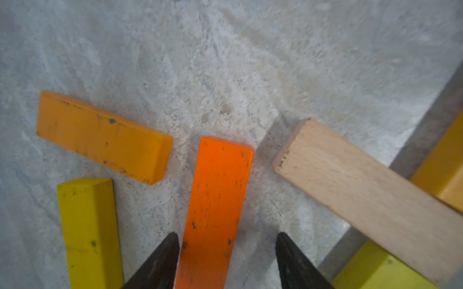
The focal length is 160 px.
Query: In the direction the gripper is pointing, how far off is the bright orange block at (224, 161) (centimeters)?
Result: Approximately 0.9 cm.
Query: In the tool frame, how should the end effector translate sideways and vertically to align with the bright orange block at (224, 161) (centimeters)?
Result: To line the gripper up with the bright orange block at (224, 161) in its own frame, it should move 0.2 cm to the left and 4.4 cm up.
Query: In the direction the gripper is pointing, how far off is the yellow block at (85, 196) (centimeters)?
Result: Approximately 1.5 cm.
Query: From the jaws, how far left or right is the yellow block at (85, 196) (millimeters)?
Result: For the yellow block at (85, 196): 89 mm to the left.
